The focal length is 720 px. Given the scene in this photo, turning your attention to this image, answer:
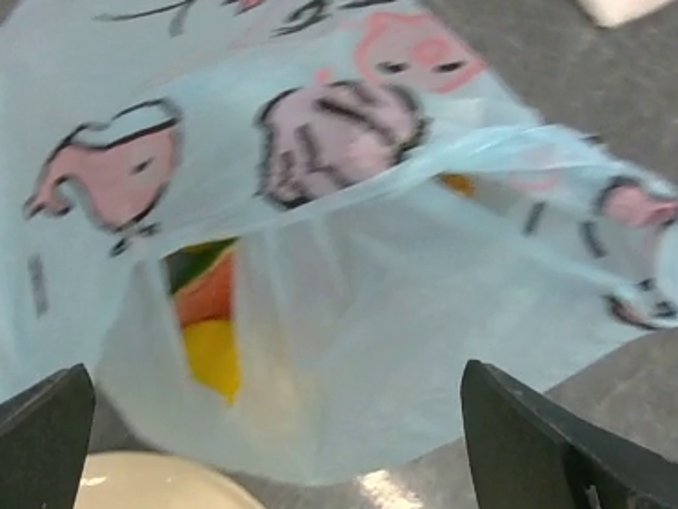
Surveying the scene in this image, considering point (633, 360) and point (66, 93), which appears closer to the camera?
point (66, 93)

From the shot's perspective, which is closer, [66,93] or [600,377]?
[66,93]

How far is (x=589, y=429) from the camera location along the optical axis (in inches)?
4.26

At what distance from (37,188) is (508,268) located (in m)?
0.149

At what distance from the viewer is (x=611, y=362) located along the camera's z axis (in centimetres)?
48.7

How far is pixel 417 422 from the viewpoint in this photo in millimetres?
197

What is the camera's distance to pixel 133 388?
251mm

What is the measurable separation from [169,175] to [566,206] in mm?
103

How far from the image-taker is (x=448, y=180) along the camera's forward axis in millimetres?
178

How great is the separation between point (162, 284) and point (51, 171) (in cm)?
5.1

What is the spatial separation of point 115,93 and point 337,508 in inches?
11.06

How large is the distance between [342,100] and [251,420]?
0.334 ft

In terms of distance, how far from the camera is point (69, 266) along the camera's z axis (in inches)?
8.64

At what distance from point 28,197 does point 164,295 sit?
0.056 m

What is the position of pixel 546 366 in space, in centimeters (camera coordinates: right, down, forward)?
(5.2, 2.8, 18.3)

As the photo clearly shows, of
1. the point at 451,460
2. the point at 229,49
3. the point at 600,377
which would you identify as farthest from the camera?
the point at 600,377

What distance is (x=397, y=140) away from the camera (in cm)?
15.8

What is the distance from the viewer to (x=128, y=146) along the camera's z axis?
207mm

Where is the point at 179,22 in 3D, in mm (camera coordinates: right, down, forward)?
(-58, -83, 257)

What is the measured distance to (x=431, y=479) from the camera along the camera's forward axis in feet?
1.411

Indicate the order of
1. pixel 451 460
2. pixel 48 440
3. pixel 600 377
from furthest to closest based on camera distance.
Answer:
pixel 600 377 > pixel 451 460 > pixel 48 440

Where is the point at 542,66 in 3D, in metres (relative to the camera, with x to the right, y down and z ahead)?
(0.151, -0.140, 0.553)

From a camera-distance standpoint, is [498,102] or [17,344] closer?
[498,102]
